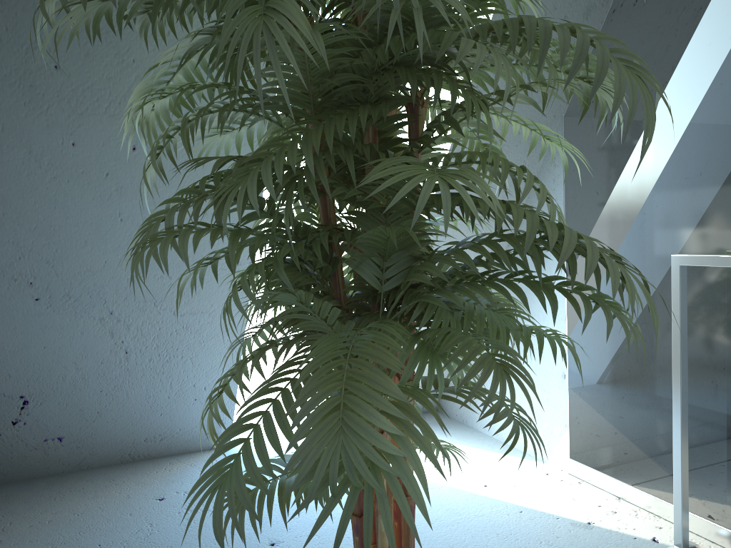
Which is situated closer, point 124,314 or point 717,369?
point 717,369

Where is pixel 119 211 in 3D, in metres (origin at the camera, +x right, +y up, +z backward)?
(-0.77, 0.19, -1.98)

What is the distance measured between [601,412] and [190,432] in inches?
67.1

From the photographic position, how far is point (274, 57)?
2.35ft

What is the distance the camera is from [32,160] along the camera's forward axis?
70.1 inches

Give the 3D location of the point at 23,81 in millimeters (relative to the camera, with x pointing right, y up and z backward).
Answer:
(-887, 499, -1643)

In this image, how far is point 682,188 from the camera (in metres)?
1.91

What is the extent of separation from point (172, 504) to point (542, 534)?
1298 millimetres

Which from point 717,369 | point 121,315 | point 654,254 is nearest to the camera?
point 717,369

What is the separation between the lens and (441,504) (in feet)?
7.26

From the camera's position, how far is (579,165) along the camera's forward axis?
2.30 metres

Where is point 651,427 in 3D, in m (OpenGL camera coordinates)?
(0.93, -0.50, -2.07)

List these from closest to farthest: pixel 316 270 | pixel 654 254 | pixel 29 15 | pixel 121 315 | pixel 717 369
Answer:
pixel 316 270 → pixel 29 15 → pixel 717 369 → pixel 654 254 → pixel 121 315

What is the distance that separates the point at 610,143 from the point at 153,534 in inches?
79.0

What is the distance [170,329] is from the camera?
2.36 meters

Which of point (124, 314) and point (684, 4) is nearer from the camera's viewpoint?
point (684, 4)

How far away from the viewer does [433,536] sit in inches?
78.0

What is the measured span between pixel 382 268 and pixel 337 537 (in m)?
0.48

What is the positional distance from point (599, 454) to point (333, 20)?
1.83m

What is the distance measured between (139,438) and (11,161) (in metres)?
1.37

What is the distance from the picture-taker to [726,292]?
1.80 meters

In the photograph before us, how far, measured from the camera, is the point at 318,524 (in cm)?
68

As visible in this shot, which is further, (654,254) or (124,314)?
(124,314)
